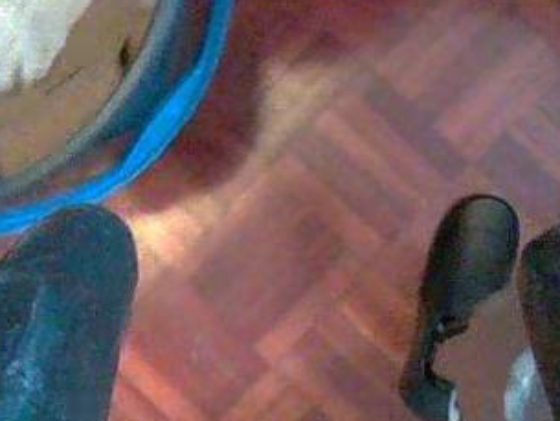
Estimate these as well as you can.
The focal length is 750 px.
Query: How much distance lies between the surface at (533, 247) and the parquet floor near (327, 140), point to point? A rough figure will do. Spell it out.
Result: fifty-four centimetres
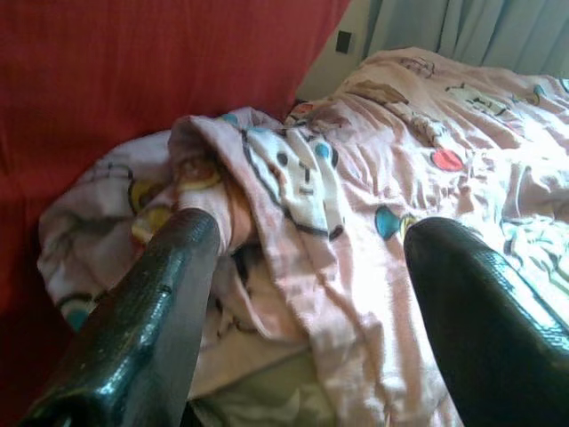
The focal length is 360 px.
Query: How much distance lies between the surface at (163, 314) and the surface at (446, 77), point to point? A rough figure will do. Spell it out.
Result: one hundred twenty-nine centimetres
